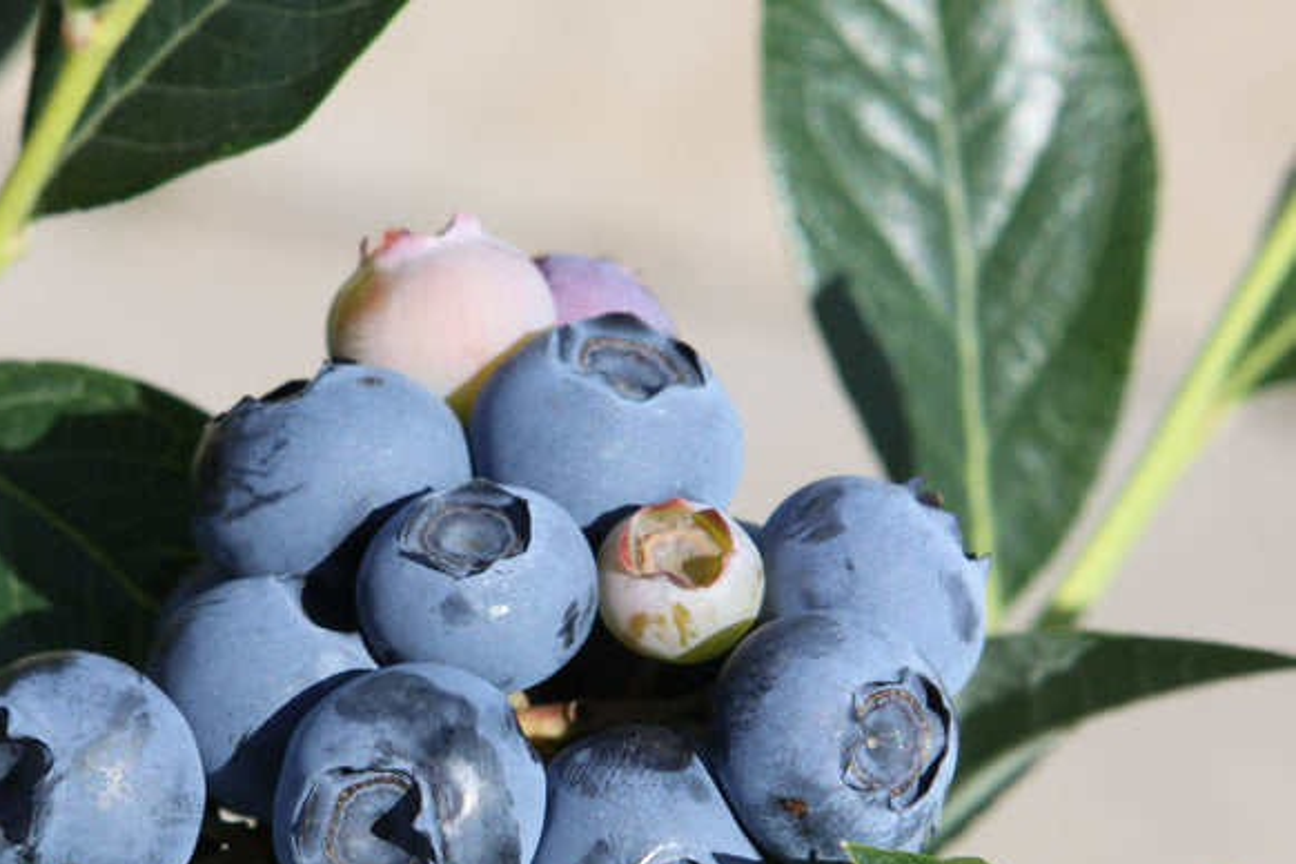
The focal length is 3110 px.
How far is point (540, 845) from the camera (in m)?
0.164
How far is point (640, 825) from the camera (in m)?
0.161
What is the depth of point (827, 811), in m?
0.161
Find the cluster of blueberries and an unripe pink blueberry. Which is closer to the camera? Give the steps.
Cluster of blueberries: at (455, 851), depth ≈ 15.8 cm
Unripe pink blueberry: at (439, 306), depth ≈ 18.1 cm
Compare the depths: 15.8 < 18.1
Closer to the camera: cluster of blueberries
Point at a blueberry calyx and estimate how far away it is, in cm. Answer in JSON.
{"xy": [466, 531], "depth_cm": 16.3}
